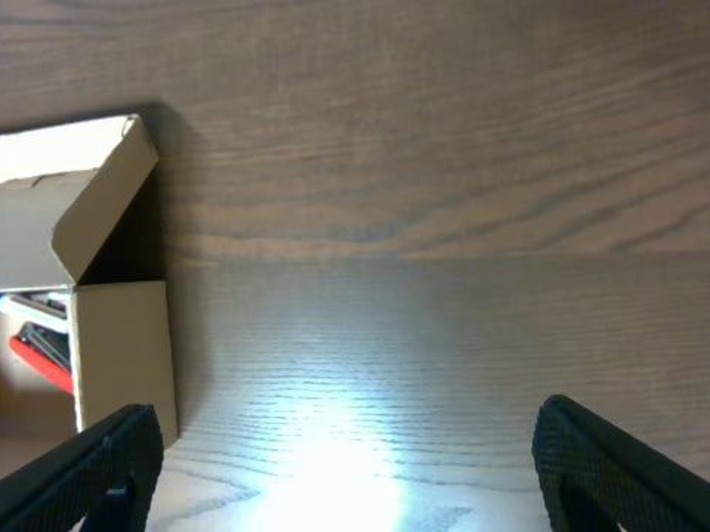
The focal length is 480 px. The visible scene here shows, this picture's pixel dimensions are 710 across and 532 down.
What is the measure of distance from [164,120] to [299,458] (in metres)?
0.288

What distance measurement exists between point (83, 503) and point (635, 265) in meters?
0.331

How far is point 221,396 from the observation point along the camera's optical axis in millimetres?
381

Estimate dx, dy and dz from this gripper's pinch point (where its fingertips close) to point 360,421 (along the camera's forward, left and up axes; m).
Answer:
(0.263, -0.006, -0.082)

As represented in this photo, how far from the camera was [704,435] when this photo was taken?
30.9cm

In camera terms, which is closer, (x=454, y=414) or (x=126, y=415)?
(x=126, y=415)

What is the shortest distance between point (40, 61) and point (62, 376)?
27.0cm

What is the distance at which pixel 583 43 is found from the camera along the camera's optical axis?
0.313 meters

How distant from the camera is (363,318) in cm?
35.3

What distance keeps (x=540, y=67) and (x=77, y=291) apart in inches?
13.19

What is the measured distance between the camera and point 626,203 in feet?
1.024

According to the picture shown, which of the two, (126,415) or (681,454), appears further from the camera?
(681,454)

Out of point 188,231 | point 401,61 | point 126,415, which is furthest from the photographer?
point 188,231

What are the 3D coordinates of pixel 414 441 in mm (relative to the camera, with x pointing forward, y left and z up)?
(350, -43, -127)

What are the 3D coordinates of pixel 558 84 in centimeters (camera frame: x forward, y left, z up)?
(31.7, -13.4, 12.0)

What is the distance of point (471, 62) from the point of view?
0.329m

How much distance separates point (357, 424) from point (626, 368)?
18.8 centimetres

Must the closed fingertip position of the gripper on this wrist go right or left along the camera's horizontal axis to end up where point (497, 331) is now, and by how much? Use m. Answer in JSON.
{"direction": "right", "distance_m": 0.101}

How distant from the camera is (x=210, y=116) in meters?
0.372

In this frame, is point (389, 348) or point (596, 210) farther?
point (389, 348)

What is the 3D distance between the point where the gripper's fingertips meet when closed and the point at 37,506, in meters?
0.052

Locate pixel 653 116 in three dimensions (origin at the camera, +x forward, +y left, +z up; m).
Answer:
(0.306, -0.189, 0.096)

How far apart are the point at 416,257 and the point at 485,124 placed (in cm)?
10.3

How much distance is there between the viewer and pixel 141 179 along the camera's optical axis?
14.27 inches

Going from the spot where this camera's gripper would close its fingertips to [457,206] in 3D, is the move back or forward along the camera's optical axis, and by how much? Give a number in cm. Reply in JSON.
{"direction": "forward", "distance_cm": 24.0}

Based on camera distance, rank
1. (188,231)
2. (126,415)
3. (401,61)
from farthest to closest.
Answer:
(188,231) → (401,61) → (126,415)

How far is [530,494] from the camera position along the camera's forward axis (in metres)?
0.334
